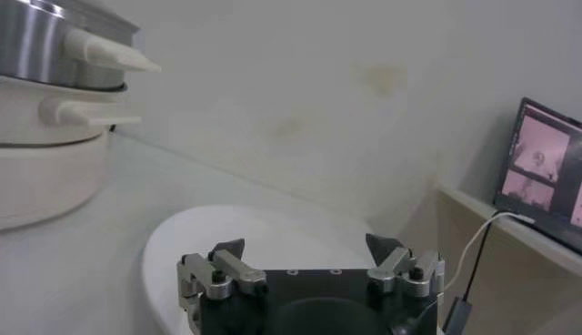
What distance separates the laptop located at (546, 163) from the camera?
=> About 69 centimeters.
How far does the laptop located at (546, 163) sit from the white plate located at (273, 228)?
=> About 66 centimeters.
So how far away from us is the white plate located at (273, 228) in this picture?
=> About 47 centimeters.
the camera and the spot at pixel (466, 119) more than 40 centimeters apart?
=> Yes.
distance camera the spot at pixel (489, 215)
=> About 56 centimeters.
